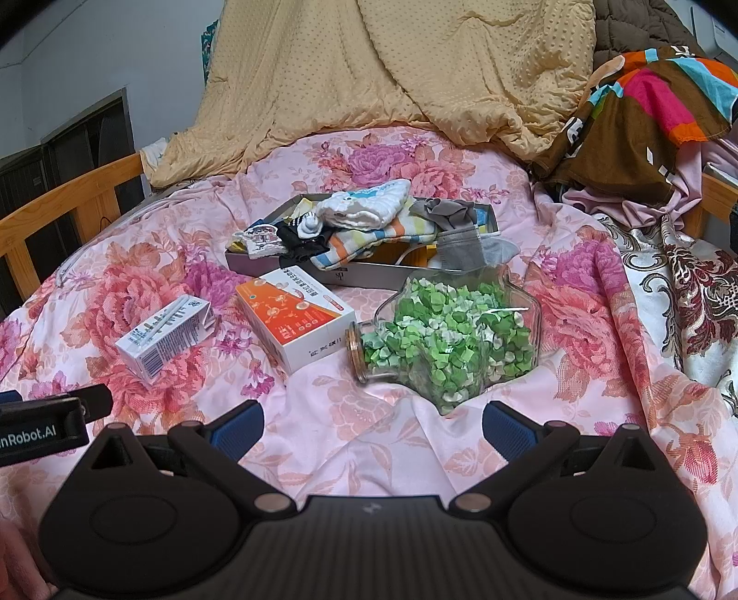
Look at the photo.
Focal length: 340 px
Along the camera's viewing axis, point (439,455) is 21cm out.
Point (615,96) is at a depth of 38cm.
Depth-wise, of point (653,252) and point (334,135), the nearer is point (653,252).
